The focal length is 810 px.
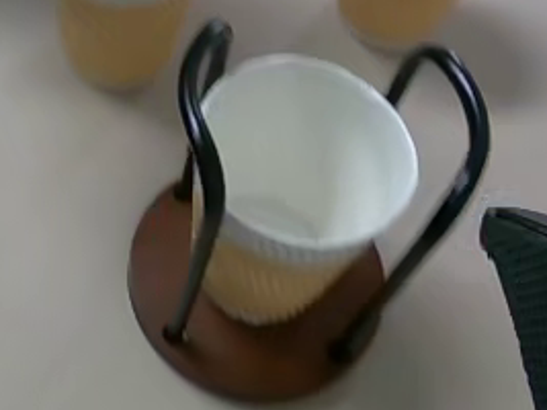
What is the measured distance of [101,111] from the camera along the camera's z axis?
0.37 meters

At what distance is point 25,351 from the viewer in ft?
1.01

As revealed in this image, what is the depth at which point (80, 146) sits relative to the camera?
0.36 m

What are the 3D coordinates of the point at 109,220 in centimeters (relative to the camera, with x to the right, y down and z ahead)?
(-7.0, 0.7, 34.5)

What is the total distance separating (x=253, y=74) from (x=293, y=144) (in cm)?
3.8

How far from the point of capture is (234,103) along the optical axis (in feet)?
0.93

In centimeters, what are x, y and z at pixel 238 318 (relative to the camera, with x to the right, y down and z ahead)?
(-1.4, 4.5, 32.5)

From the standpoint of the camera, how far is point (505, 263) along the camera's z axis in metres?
0.11

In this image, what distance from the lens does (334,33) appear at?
423 mm

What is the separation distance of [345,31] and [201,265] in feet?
0.68

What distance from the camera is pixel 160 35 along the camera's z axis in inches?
13.79

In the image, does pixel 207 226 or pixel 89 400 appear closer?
pixel 207 226

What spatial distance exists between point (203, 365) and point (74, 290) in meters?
0.06

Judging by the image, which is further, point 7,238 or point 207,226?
point 7,238

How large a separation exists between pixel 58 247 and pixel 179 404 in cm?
8.2

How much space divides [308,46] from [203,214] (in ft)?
0.66

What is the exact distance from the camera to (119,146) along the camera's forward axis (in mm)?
364

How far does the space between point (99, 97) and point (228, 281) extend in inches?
5.14

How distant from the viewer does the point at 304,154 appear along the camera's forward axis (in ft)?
1.01

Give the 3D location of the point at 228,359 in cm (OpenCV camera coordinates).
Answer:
(-1.8, 5.9, 31.7)
